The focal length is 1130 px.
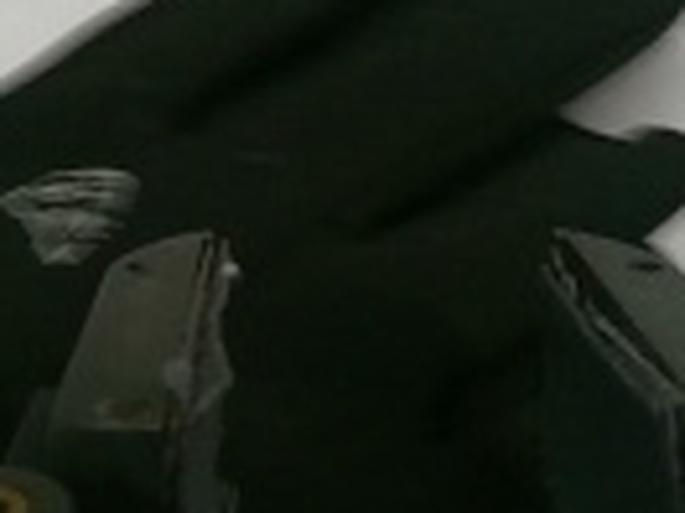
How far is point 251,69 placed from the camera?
18.2cm

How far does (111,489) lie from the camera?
0.072 meters

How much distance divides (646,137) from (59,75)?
0.306 ft

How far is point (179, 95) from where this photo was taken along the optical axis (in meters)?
0.177

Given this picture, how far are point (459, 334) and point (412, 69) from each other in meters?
0.052

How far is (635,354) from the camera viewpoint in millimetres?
83

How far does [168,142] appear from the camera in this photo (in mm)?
173

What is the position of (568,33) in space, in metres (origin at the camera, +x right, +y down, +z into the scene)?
(0.035, -0.035, 0.181)

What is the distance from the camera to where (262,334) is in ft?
0.472

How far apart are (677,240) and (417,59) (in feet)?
0.159

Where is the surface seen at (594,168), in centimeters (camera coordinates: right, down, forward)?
(3.7, -1.3, 16.9)

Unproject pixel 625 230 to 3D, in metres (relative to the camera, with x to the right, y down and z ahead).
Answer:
(0.041, -0.004, 0.165)

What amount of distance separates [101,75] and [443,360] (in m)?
0.077

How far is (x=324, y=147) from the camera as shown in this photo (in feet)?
0.559

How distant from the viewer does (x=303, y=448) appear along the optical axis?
132mm

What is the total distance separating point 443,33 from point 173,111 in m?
0.045

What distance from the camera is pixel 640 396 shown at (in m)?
0.080
